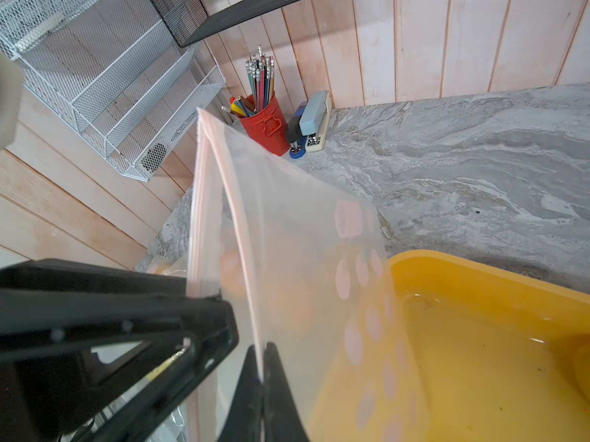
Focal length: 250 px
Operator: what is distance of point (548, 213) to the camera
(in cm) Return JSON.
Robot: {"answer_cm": 34.2}
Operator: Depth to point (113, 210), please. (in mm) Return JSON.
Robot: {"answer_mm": 556}
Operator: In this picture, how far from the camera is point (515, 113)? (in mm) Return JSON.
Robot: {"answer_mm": 436}
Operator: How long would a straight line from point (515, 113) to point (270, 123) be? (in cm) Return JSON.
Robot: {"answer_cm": 41.0}
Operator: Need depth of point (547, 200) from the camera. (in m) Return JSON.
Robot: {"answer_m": 0.350}
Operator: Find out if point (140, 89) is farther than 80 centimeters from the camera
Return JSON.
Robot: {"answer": false}
